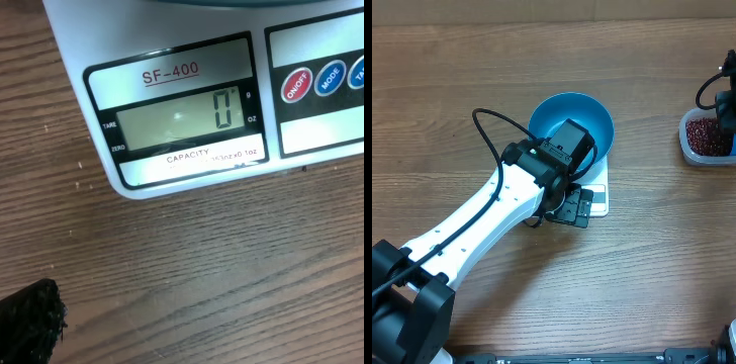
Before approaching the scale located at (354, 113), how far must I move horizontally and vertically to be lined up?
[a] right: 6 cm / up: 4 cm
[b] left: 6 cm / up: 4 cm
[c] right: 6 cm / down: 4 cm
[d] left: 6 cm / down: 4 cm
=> [a]
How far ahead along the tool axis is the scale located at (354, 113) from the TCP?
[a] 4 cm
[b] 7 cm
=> [b]
